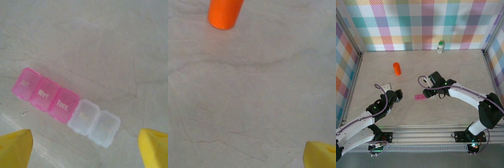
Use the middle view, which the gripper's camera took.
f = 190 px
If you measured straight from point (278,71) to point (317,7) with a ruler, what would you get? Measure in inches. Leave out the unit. 9.7
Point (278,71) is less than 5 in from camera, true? no
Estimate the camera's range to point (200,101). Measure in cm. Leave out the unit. 24.2
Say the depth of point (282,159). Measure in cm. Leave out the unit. 24.4
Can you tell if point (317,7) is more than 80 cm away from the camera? no
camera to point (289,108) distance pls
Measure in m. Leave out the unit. 0.287
